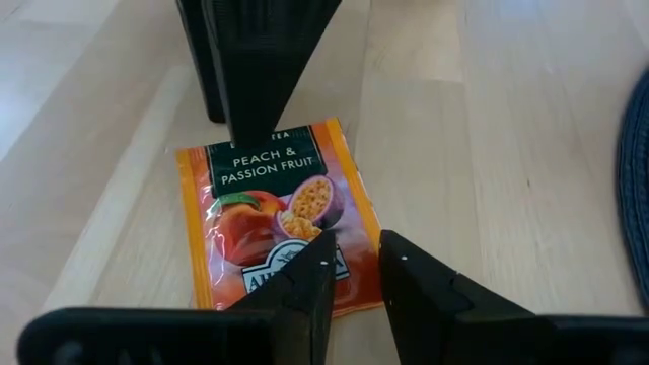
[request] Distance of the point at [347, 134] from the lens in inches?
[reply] about 5.2 inches
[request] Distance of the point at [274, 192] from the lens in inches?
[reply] about 4.5 inches
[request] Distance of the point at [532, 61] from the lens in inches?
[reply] about 6.0 inches
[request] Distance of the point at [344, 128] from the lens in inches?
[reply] about 5.2 inches
